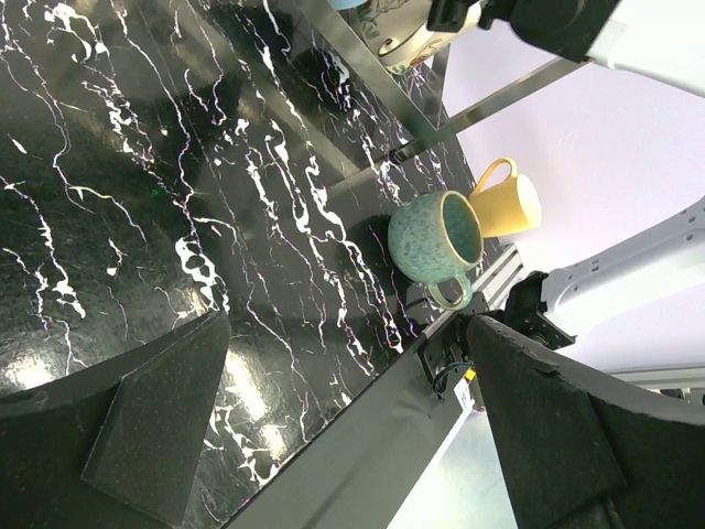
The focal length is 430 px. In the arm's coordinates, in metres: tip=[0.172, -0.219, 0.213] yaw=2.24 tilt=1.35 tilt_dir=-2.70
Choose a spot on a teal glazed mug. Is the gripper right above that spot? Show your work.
Teal glazed mug: pixel (436, 245)
Spot straight below the gripper: (130, 377)
Gap right in the image ≈ 0.264 m
Gap up in the image ≈ 0.163 m
Image right, in the arm's axes = (cos(yaw), sin(yaw)) = (cos(2.24), sin(2.24)) = (-0.620, 0.784)
Image up, in the arm's axes = (-sin(yaw), cos(yaw)) = (-0.784, -0.620)
Move = gap right × image right + gap up × image up = 0.264 × (-0.620, 0.784) + 0.163 × (-0.784, -0.620) = (-0.291, 0.106) m
Target = tip + move = (0.172, -0.219) + (-0.291, 0.106) = (-0.119, -0.113) m
Distance to move = √((-0.291)² + 0.106²) = 0.310 m
Lined up (within 0.02 m)? 0.310 ≥ 0.02, so no
